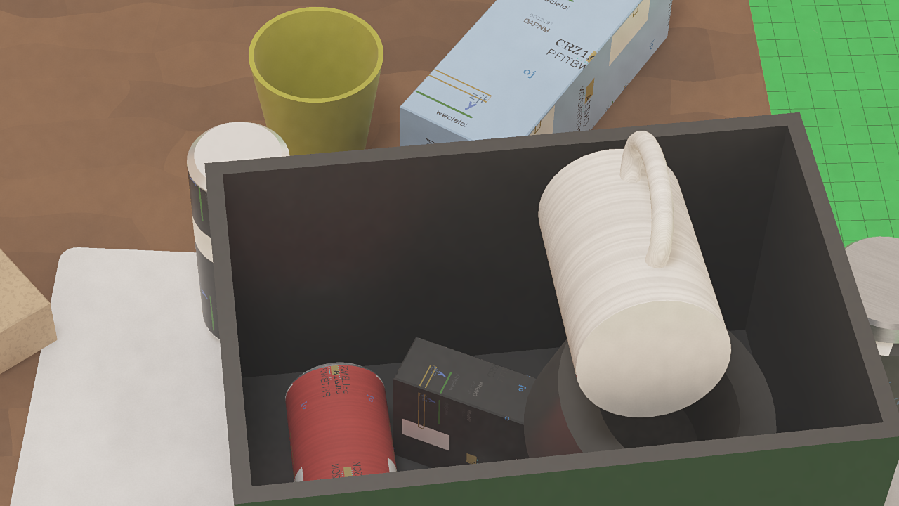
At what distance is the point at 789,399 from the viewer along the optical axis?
1.129 meters

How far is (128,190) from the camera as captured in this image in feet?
4.179

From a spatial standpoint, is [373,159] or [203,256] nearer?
[373,159]

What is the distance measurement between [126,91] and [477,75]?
22.9cm

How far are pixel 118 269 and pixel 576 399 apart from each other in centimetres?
32.5

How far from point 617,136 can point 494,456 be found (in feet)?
0.584

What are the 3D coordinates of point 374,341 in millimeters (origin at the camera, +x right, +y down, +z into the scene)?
(-41, 48, 1173)

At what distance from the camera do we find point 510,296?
3.805 ft

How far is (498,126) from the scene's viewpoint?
121.8 cm

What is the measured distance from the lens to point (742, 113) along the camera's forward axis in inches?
52.16

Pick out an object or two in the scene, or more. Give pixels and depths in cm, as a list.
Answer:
- cup (314,70): 128.6 cm

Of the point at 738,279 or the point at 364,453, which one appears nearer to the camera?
the point at 364,453

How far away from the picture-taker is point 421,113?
122.3 centimetres

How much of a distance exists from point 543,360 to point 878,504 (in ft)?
0.810

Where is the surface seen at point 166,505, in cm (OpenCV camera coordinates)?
(-14.9, 13.2, 113.2)

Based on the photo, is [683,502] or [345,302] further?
[345,302]

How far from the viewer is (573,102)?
1.260 meters

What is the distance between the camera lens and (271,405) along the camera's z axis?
3.842ft
